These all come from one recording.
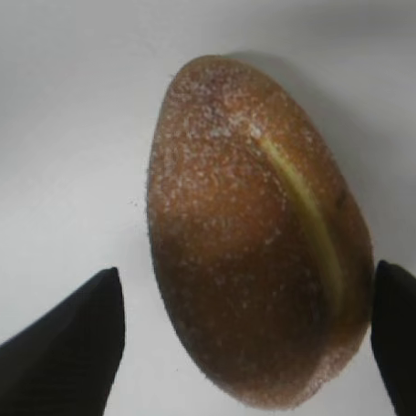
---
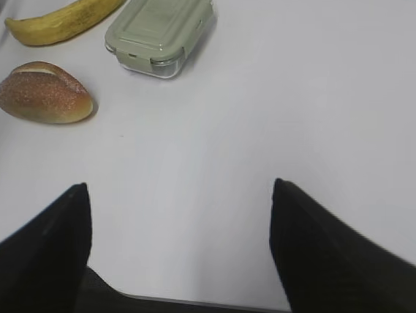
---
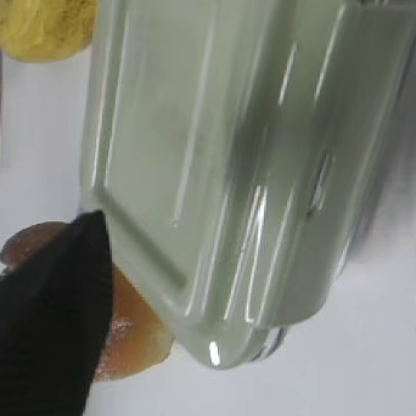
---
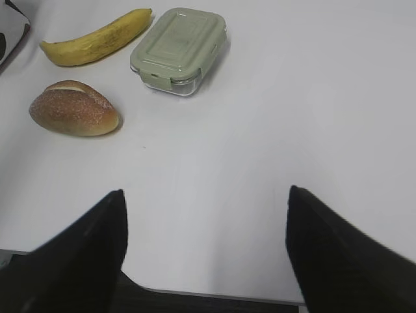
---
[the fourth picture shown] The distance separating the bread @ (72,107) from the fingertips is 0.318 m.
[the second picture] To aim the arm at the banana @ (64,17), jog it 0.151 m to the left and 0.011 m up.
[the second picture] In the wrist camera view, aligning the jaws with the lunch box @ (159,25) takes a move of 0.018 m to the left and 0.012 m up.
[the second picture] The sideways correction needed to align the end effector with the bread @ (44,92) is 0.142 m to the left.
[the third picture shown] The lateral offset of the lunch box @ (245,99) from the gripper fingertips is 0.004 m to the left.
